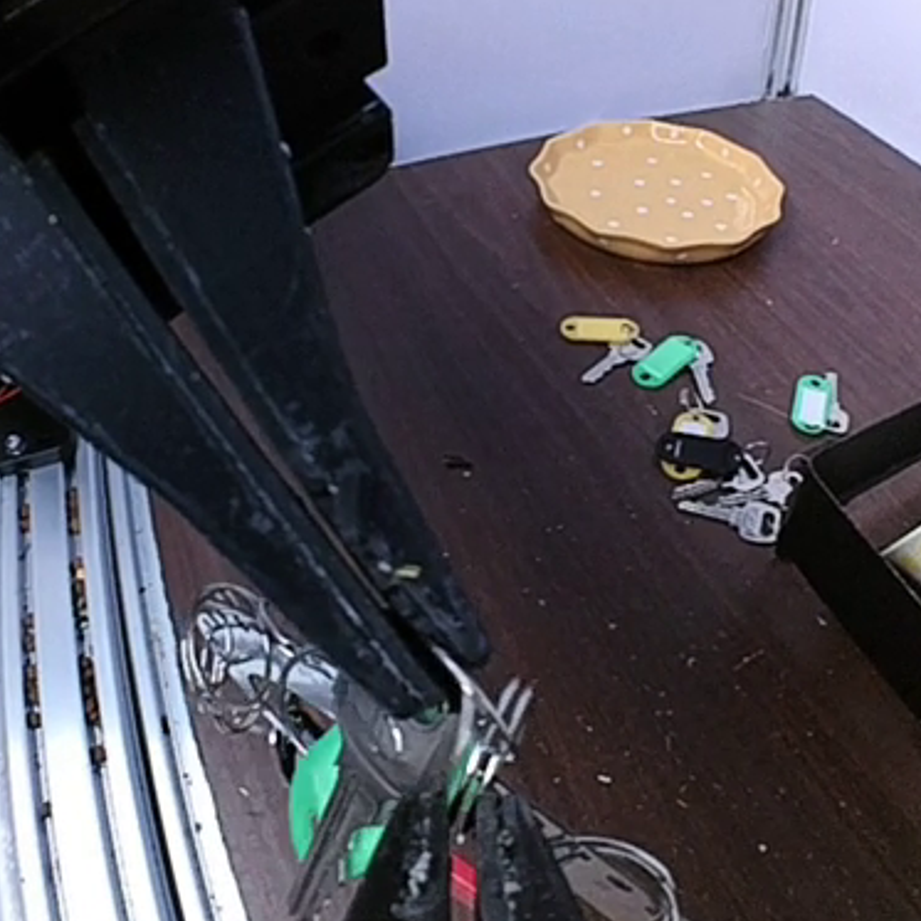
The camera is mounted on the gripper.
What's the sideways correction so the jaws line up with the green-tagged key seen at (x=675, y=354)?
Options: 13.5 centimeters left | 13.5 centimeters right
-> 13.5 centimeters right
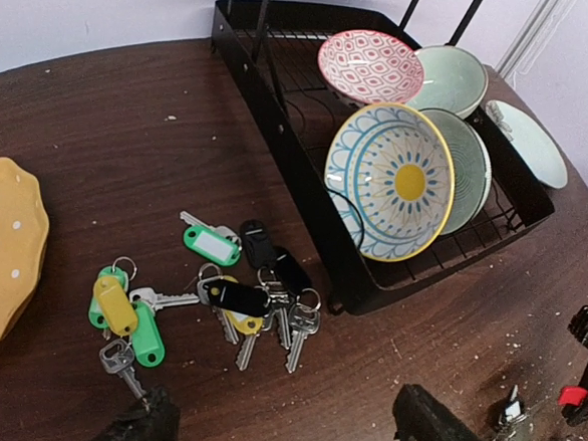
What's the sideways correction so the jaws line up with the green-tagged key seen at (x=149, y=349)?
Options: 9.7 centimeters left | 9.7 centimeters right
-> 9.7 centimeters left
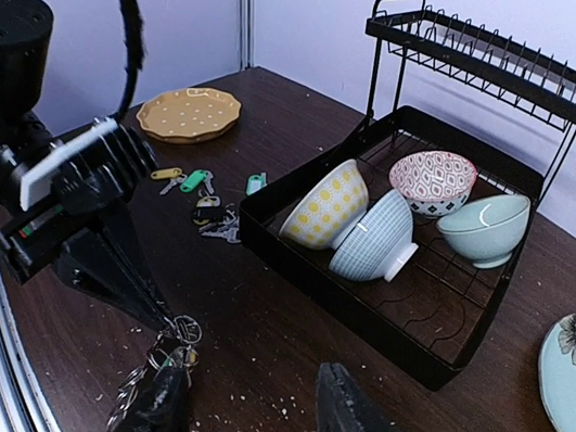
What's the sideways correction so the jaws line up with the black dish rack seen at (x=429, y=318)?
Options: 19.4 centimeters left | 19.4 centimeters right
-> 19.4 centimeters right
